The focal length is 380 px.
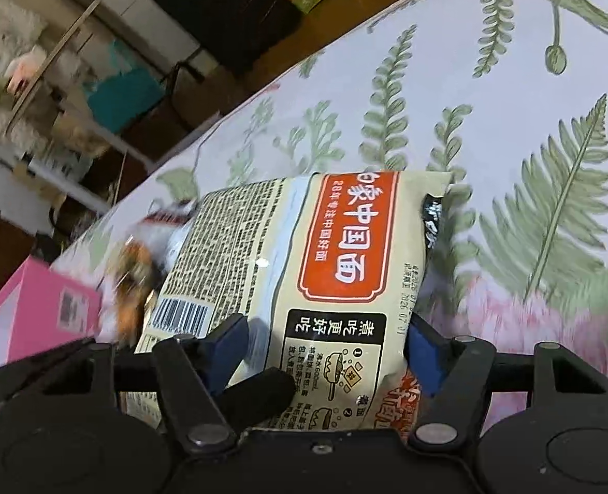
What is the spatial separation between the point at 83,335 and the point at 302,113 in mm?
332

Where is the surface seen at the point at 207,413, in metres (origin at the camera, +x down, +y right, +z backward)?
(0.029, -0.017, -0.062)

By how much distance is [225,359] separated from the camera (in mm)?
108

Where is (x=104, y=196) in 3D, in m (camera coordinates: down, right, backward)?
(-0.227, -0.924, -1.612)

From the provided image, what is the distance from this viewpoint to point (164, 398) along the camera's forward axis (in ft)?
0.216

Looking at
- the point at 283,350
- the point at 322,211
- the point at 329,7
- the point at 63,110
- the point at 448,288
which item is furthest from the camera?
the point at 329,7

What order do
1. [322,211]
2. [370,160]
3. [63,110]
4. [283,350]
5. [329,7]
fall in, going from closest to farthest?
[283,350] < [322,211] < [370,160] < [63,110] < [329,7]

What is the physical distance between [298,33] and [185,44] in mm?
498

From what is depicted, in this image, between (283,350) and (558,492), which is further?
(283,350)

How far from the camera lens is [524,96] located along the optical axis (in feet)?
0.642

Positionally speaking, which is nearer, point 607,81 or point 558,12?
point 607,81

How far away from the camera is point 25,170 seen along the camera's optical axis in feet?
4.891

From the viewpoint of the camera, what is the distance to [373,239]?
133 mm

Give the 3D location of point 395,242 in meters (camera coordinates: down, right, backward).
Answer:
(-0.001, 0.031, -0.130)

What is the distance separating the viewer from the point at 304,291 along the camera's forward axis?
133 mm

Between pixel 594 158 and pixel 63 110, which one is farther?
pixel 63 110

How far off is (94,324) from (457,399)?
0.433 m

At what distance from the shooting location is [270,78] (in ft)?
4.222

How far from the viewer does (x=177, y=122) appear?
1383 mm

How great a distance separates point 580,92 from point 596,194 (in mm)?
71

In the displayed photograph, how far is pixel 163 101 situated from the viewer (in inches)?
54.51

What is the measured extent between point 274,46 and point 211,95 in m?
0.332

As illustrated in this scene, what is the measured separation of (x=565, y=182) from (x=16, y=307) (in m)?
0.466
